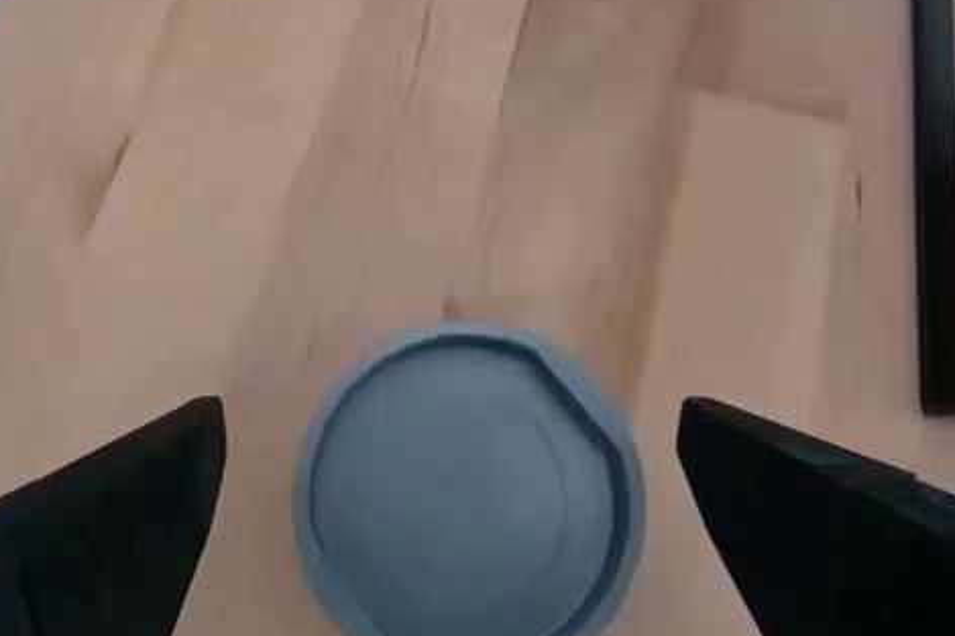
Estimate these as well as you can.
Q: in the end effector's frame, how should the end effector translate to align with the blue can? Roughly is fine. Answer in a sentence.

Move the gripper 1 mm right and 16 mm down.

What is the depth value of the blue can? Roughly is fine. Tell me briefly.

Approximately 118 mm.

